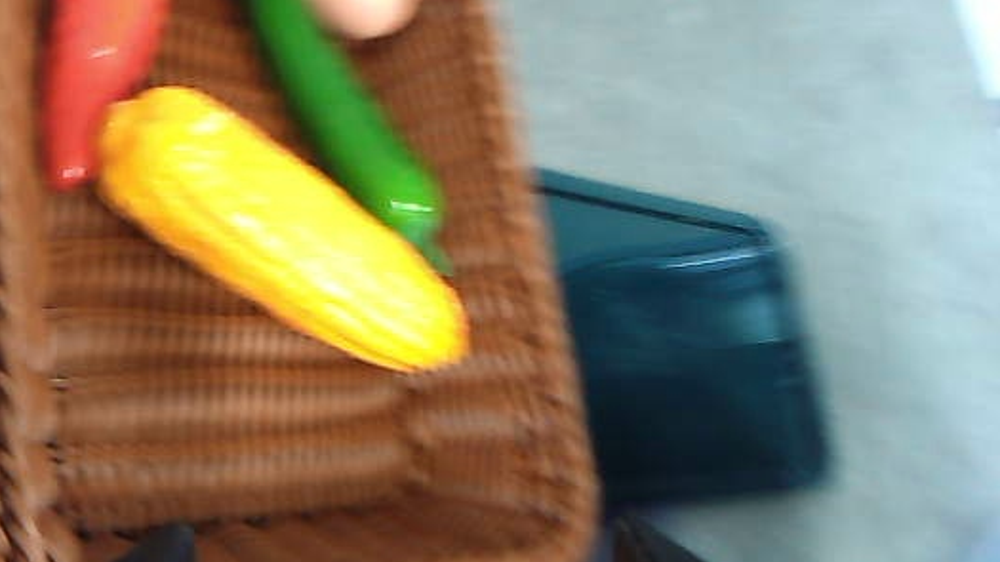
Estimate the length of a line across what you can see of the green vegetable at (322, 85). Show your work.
True size ≈ 3.0 cm
Endpoints: (288, 104), (353, 68)
Size in pixels = sqrt((353 - 288)^2 + (104 - 68)^2) = 74 px
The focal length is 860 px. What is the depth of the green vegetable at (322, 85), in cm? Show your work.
Depth = focal length * true size / size in pixels = 860 * 3.0 / 74 = 34.9 cm
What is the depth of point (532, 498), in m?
0.302
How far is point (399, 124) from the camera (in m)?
0.353
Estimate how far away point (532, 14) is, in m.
0.474
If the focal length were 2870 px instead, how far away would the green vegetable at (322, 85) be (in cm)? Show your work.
Depth = focal length * true size / size in pixels = 2870 * 3.0 / 74 = 116.4 cm
